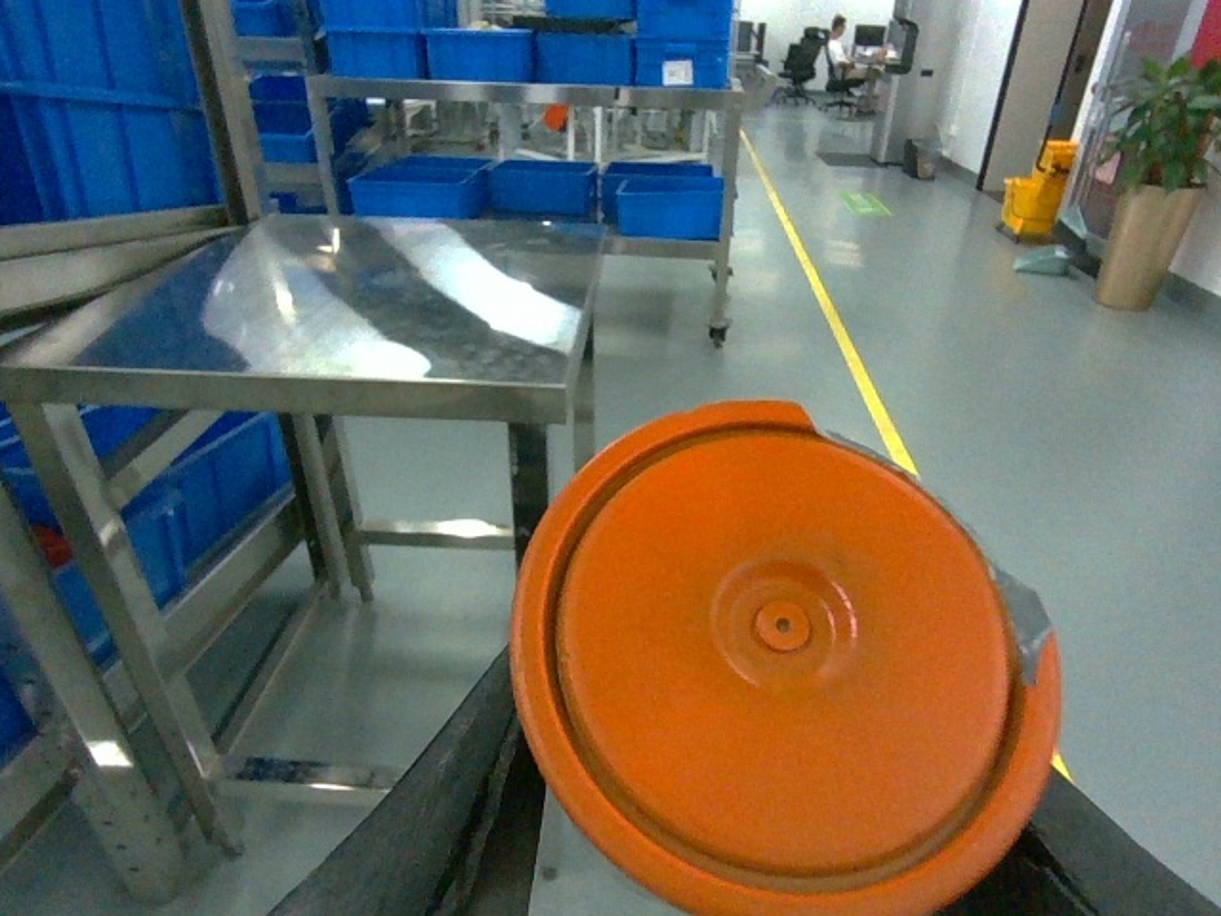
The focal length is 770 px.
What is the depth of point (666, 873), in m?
0.061
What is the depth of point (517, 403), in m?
0.687
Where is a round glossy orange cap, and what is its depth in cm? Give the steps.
Position in the image: (785, 659)
Edges: (563, 489), (988, 875)
Span in pixels = √((988 − 563)² + (875 − 489)²) = 574 px
Physical span ≈ 4.7 cm
Distance = focal length × physical span / span in pixels = 770 × 4.7 / 574 = 6.3 cm
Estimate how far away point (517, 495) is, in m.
0.743
